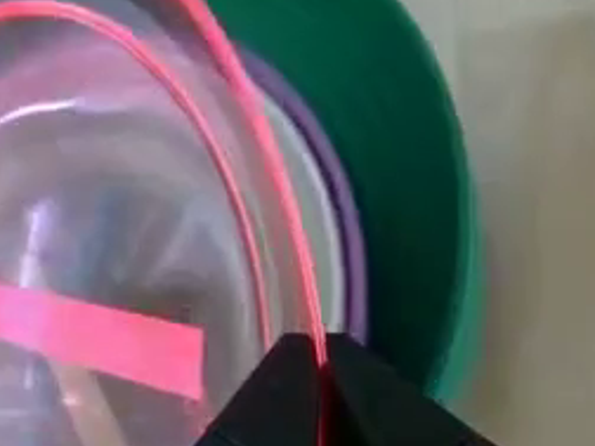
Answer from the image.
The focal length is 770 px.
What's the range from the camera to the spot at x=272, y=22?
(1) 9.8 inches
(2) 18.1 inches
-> (1)
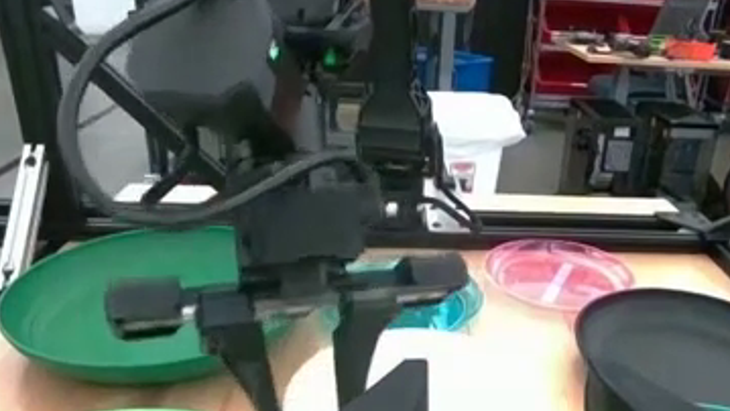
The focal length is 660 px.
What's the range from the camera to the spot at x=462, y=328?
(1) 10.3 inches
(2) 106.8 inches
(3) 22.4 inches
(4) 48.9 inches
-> (3)
